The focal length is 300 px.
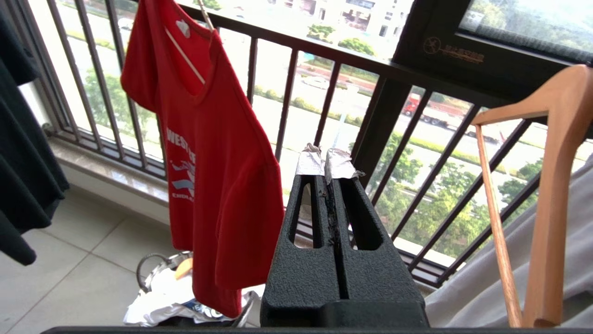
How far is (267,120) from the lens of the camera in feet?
3.512

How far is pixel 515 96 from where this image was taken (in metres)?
0.730

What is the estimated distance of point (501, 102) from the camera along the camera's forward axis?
0.722m

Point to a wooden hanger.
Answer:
[551, 195]

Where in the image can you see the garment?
(209,153)
